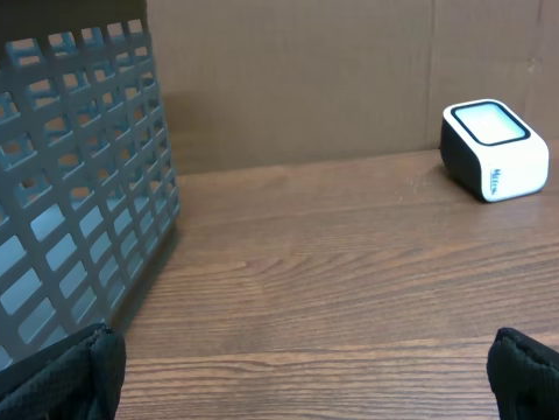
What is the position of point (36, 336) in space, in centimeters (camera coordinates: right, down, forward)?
(-14.1, 7.4, 22.7)

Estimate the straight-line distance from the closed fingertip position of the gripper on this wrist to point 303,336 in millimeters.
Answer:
227

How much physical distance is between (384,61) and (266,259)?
342mm

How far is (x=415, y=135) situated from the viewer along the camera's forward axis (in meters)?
0.589

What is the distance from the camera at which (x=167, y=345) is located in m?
0.324

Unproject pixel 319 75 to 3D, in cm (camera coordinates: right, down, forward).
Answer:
(6.0, -19.9, 55.9)

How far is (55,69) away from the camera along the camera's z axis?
0.251 metres

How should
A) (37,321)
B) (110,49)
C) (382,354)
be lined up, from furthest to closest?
(110,49)
(382,354)
(37,321)

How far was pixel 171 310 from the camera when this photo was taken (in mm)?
362

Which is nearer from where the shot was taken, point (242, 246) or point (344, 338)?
point (344, 338)

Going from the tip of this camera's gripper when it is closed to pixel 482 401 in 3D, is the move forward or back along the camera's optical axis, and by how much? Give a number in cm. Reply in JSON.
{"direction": "forward", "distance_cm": 14.3}

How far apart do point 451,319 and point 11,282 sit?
302 millimetres

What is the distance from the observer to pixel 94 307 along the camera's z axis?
11.14 inches

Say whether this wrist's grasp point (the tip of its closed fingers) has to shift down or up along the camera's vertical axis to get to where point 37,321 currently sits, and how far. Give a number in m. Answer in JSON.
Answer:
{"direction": "down", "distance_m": 0.033}

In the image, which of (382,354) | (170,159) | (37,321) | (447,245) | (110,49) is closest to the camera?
(37,321)

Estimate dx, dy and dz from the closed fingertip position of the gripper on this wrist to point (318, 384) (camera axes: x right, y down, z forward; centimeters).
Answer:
(2.3, 9.1, 17.5)

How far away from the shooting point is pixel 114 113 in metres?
0.320

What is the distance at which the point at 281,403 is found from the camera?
0.861 ft

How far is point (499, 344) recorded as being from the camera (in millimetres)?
89

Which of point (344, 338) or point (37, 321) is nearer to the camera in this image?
point (37, 321)

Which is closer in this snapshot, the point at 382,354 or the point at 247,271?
the point at 382,354

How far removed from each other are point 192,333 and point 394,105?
1.427 ft

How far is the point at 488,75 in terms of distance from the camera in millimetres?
533

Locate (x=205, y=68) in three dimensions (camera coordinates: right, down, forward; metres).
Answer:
(-0.110, -0.211, 0.572)

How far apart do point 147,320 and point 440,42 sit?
1.682ft

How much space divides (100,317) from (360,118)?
0.451m

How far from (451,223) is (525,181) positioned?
0.354 feet
